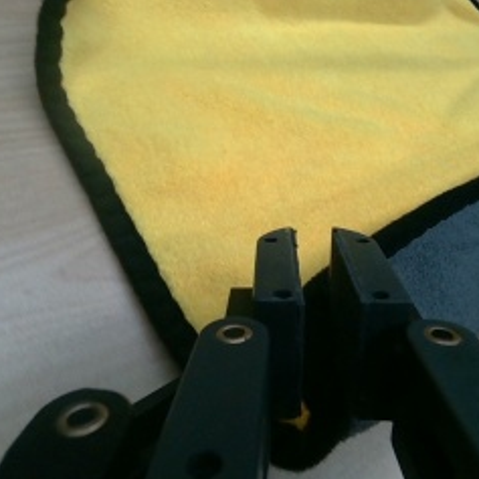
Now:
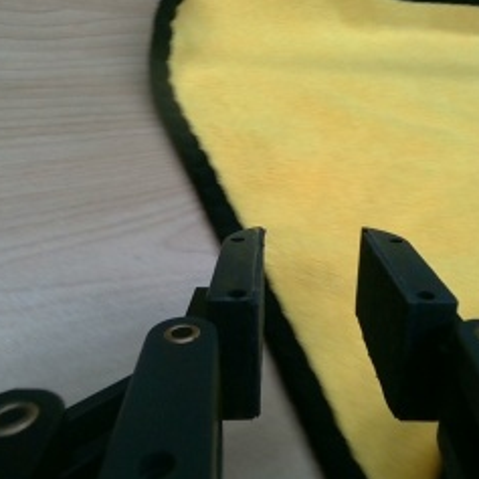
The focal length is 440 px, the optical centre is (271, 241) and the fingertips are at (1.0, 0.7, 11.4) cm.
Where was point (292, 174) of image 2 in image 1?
[197, 177]
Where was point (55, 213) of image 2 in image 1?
out of view
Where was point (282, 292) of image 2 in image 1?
[184, 299]
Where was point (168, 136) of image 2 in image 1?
[64, 152]
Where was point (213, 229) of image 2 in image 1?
[113, 251]
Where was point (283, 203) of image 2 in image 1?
[186, 207]
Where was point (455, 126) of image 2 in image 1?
[378, 114]
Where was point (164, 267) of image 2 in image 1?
[59, 300]
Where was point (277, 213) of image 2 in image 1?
[179, 218]
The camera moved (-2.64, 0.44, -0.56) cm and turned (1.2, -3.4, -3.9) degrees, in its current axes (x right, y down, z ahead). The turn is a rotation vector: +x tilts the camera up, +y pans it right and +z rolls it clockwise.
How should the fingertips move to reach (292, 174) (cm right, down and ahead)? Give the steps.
In image 1: (197, 177)
Lens distortion: small
Corrected for the turn = (197, 177) rotated by (-1.2, 3.4, 3.9) degrees = (228, 183)
Parallax in x = 228 - 292 = -64 px
Pixels from centre = 228 - 271 = -43 px
Depth = (focal length * move right - pixels from centre * move ahead) / parallax = (440 * (-2.64) - (-43) * (-0.56)) / (-64) = (-1161.6 - 24.08) / (-64) = -1185.68 / (-64) = 18.5 cm
Right of the camera = (x - centre x) * depth / focal length = (292 - 271) * 18.5 / 440 = 0.9 cm
Down from the camera = (y - centre y) * depth / focal length = (174 - 241) * 18.5 / 440 = -2.8 cm
Offset = (right, down, depth) - fingertips = (0.9, -2.8, 18.5) - (1.0, 0.7, 11.4) = (-0.1, -3.5, 7.1) cm
If I closed now, would that point be between the fingertips? no
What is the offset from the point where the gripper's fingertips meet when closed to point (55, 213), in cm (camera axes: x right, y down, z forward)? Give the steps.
In image 1: out of view, so can't triangulate
Estimated depth ≈ 14.3 cm
Right of the camera = (x - centre x) * depth / focal length = (55 - 271) * 14.3 / 440 = -7.0 cm
Down from the camera = (y - centre y) * depth / focal length = (213 - 241) * 14.3 / 440 = -0.9 cm
Offset = (right, down, depth) - fingertips = (-7.0, -0.9, 14.3) - (1.0, 0.7, 11.4) = (-8.0, -1.6, 2.9) cm
If I closed now, would that point be between the fingertips? no
